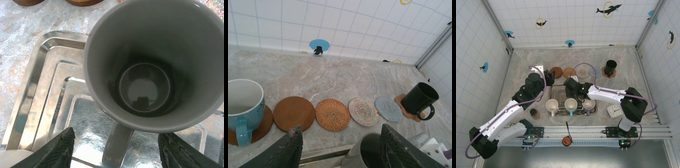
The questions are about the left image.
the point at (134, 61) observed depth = 17.4 cm
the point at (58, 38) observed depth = 21.2 cm
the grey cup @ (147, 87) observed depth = 18.0 cm
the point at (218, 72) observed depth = 7.6 cm
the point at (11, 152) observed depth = 16.9 cm
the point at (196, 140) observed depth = 16.3 cm
